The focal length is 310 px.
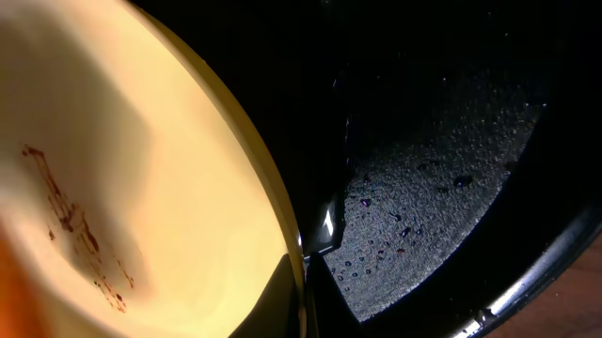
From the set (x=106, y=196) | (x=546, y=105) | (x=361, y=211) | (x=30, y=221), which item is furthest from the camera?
(x=30, y=221)

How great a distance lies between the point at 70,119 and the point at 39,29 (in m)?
0.032

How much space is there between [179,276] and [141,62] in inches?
3.58

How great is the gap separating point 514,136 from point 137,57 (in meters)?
0.114

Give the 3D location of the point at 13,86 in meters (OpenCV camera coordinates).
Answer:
(-0.111, -0.032, 0.118)

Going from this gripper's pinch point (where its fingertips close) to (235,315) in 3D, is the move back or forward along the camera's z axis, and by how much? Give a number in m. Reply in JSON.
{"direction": "forward", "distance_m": 0.036}

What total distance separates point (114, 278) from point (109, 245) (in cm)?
2.2

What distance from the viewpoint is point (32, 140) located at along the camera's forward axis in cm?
12.7

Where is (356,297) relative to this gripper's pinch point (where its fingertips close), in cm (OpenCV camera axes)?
(2.4, 1.8, 2.9)

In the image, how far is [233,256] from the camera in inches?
4.64

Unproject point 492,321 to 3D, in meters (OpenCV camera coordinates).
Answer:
(0.069, 0.055, 0.107)

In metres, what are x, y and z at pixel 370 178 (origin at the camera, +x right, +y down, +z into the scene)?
(0.023, 0.004, 0.097)

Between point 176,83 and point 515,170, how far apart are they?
4.11 inches

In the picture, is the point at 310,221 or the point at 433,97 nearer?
the point at 433,97

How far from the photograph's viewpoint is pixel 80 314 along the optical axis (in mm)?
172

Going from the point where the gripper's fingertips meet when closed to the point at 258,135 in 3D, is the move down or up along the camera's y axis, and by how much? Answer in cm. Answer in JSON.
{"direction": "up", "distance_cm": 4.5}

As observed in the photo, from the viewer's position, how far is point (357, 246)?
0.363 ft

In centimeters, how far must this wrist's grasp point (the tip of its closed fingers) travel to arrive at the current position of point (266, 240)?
2.0

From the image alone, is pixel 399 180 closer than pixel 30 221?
Yes

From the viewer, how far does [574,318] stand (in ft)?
0.368

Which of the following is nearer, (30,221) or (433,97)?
(433,97)

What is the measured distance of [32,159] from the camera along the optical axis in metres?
0.132

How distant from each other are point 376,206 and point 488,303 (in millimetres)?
54

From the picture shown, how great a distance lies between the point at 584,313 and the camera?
0.110 m

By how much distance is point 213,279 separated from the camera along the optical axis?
128mm

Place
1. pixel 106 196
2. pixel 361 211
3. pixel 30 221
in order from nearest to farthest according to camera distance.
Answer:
pixel 361 211
pixel 106 196
pixel 30 221

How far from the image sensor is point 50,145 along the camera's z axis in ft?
0.412
